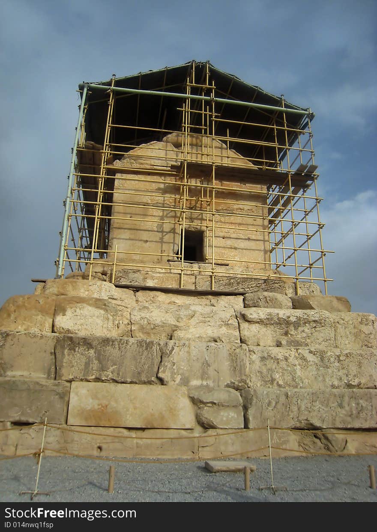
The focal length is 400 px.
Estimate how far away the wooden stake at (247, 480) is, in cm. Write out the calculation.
Endpoints: (246, 466), (246, 491)
Physical size: about 28.6 cm
Apparent size = 491 - 466 = 25 px
Depth = focal length * physical size / apparent size = 400 * 28.6 / 25 = 457.6 cm
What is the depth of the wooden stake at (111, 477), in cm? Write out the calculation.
Endpoints: (112, 465), (110, 493)
Physical size: about 30.5 cm
Apparent size = sqrt((112 - 110)^2 + (493 - 465)^2) = 28 px
Depth = focal length * physical size / apparent size = 400 * 30.5 / 28 = 435.7 cm
